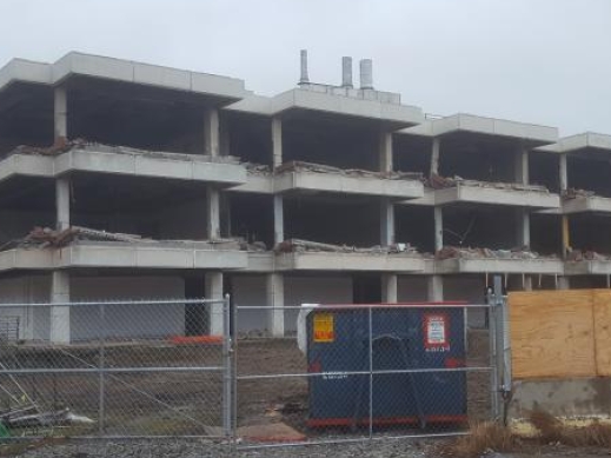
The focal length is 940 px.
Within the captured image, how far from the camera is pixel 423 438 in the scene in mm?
11889

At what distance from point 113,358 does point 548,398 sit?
1970 centimetres

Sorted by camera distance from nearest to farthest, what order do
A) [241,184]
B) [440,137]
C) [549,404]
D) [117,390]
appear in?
[549,404], [117,390], [241,184], [440,137]

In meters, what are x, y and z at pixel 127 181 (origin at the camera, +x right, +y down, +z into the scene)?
(-7.61, -2.01, 41.46)

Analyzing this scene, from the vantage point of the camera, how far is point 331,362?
42.5 ft

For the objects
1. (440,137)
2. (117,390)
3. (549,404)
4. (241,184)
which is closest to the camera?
(549,404)

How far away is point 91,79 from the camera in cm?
3866

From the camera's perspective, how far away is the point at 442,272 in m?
48.7

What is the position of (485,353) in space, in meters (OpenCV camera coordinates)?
(5.21, 3.61, 26.76)

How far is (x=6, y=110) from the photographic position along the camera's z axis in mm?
43293

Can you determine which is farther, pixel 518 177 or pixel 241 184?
pixel 518 177

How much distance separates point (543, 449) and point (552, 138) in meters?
44.7

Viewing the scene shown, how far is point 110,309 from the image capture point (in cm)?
4191

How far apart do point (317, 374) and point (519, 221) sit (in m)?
43.8

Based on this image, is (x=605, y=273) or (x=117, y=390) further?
(x=605, y=273)

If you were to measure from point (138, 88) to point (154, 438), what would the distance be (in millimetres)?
29600

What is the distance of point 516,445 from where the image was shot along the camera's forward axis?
10.9m

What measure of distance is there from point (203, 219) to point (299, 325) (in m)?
30.8

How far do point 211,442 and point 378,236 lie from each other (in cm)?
3846

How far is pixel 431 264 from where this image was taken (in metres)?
48.7

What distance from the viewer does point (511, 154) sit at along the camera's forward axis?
5462cm

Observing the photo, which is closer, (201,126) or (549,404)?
(549,404)

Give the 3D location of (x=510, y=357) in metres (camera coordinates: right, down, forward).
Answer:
(2.65, 1.66, 11.93)
